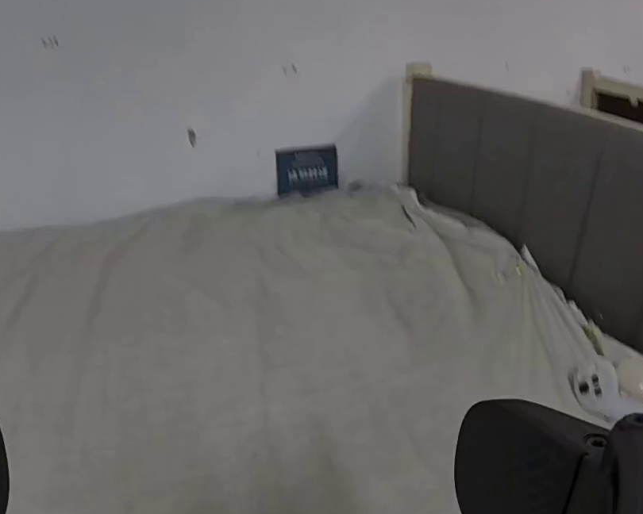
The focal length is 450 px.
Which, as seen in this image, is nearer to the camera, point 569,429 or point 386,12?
point 569,429

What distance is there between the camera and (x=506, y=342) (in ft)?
2.081

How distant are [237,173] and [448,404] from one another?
33.96 inches

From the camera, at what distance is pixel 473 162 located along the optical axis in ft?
3.058

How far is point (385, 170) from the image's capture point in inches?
52.89

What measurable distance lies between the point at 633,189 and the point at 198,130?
38.61 inches

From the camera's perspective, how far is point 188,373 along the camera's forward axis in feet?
1.911

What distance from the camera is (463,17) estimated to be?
1.217m

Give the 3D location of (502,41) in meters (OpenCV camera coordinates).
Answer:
(0.620, -0.669, 1.296)

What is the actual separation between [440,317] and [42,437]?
58.2 cm

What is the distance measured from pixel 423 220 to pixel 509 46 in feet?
2.612

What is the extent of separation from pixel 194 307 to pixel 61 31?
77.2 centimetres

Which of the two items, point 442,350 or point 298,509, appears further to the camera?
point 442,350

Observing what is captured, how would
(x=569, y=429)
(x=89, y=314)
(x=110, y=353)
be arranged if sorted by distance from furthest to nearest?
(x=89, y=314) > (x=110, y=353) > (x=569, y=429)

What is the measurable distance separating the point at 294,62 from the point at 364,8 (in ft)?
0.838

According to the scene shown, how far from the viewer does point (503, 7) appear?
1245mm

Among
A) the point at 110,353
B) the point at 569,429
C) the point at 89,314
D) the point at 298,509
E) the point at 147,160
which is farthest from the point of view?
the point at 147,160

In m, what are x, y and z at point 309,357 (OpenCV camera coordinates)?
(-0.014, 0.140, 0.624)

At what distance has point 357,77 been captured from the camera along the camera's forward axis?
1.188 meters

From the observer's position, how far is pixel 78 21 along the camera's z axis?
0.876 m

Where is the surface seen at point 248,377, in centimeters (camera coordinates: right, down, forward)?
(-9.2, 16.3, 58.4)

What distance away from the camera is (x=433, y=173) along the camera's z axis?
109.7cm

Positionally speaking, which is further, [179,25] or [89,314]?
[179,25]
